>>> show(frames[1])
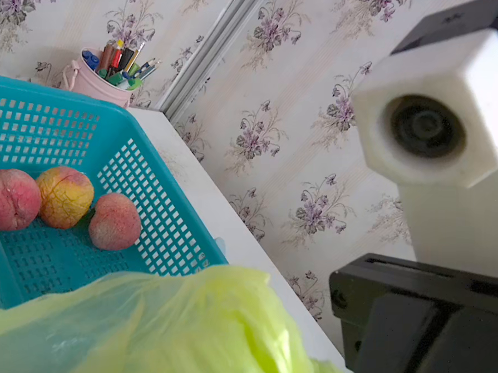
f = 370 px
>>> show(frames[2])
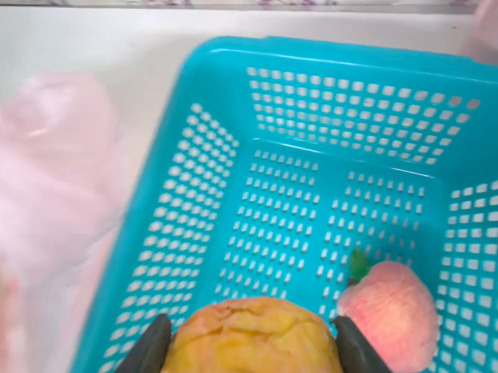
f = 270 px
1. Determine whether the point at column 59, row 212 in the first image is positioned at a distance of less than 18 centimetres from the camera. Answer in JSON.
{"estimate": false}
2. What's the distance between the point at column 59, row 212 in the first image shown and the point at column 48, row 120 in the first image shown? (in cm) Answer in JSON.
{"estimate_cm": 11.6}
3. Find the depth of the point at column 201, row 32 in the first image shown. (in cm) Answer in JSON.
{"estimate_cm": 83.7}
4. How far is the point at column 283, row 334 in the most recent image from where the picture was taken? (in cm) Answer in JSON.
{"estimate_cm": 7.5}
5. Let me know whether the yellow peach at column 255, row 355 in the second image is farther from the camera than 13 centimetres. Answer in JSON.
{"estimate": false}
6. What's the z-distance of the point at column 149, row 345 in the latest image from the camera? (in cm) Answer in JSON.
{"estimate_cm": 7.2}
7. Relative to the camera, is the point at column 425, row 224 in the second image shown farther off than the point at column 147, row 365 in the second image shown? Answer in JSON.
{"estimate": true}
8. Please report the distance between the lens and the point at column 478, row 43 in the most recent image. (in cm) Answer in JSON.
{"estimate_cm": 21.3}
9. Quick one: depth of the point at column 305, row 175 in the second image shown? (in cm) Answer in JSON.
{"estimate_cm": 27.8}
